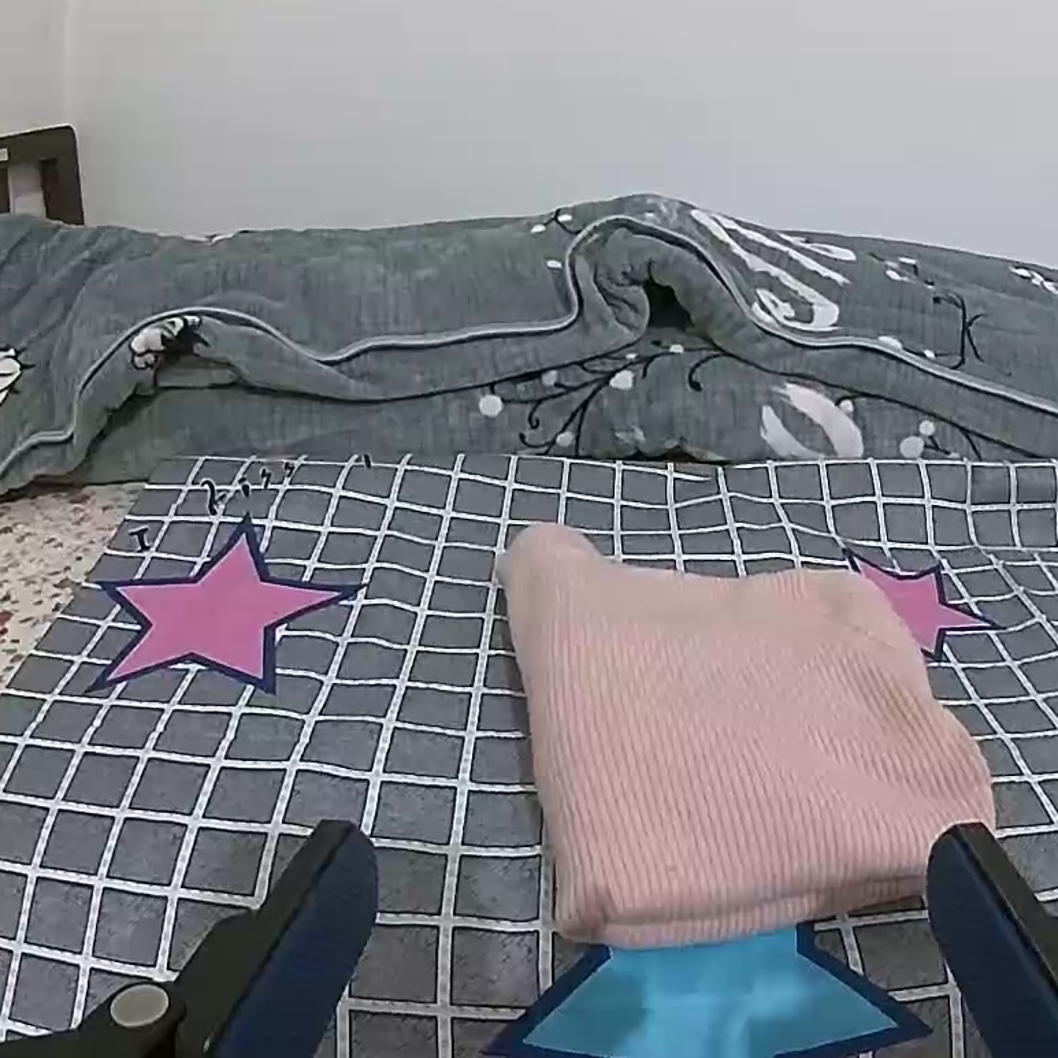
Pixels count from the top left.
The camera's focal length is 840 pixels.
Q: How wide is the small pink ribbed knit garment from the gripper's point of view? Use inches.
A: 7.4
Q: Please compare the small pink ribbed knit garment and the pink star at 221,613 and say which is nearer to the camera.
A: small pink ribbed knit garment
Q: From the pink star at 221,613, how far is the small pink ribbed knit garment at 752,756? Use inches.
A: 13.7
